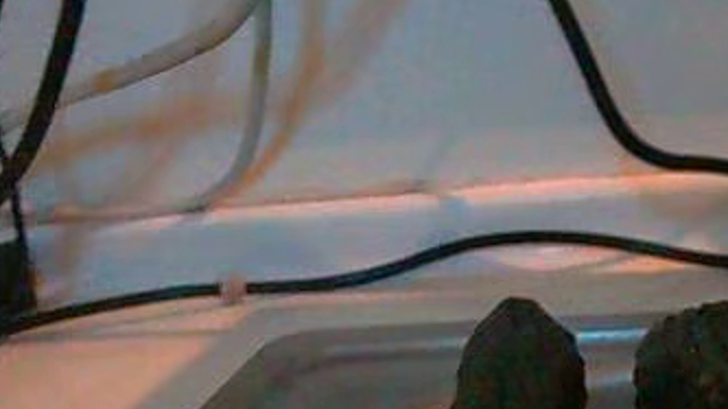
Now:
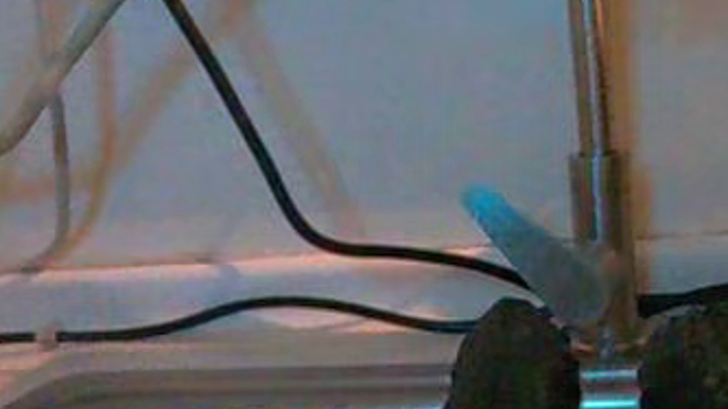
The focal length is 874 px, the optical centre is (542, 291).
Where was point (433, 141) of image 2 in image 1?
[722, 32]
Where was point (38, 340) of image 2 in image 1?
[223, 293]
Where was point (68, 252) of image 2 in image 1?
[247, 186]
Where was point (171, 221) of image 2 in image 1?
[380, 144]
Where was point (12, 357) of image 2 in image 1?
[191, 316]
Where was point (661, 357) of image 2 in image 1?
on the gripper
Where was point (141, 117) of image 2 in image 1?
[349, 12]
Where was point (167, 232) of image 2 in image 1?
[373, 158]
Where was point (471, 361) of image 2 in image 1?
on the gripper
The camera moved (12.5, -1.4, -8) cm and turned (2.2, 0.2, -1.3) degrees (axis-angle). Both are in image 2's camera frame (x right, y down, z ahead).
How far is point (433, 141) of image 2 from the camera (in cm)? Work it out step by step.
In image 1: (722, 32)
Lens distortion: small
With the camera's turn undone = (722, 32) rotated by (-2.2, -0.2, 1.3) degrees = (722, 72)
Shift in x = 722 - 433 = 289 px
Pixels from centre = 722 - 542 = 180 px
Depth = (focal length * move right - pixels from centre * move ahead) / shift = (874 * 12.5 - 180 * (-8)) / 289 = (10925 - (-1440)) / 289 = 12365 / 289 = 42.8 cm
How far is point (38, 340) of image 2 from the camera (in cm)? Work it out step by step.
In image 1: (223, 293)
Lens distortion: small
With the camera's turn undone = (223, 293) rotated by (-2.2, -0.2, 1.3) degrees = (219, 319)
Shift in x = 219 - 38 = 181 px
Pixels from centre = 219 - 542 = -323 px
Depth = (focal length * move right - pixels from centre * move ahead) / shift = (874 * 12.5 - (-323) * (-8)) / 181 = (10925 - 2584) / 181 = 8341 / 181 = 46.1 cm
